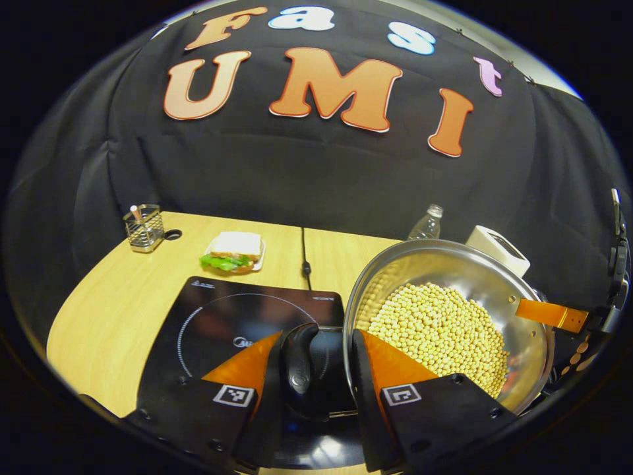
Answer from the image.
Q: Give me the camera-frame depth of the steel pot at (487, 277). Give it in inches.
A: approximately 8.6 inches
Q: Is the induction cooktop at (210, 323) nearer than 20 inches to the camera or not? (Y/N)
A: Y
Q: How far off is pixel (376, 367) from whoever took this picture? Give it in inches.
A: approximately 3.4 inches
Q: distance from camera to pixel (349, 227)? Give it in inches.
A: approximately 29.3 inches
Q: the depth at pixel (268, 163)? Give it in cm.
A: approximately 61.1 centimeters
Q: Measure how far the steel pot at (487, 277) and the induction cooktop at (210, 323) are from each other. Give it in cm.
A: approximately 39.7 centimeters
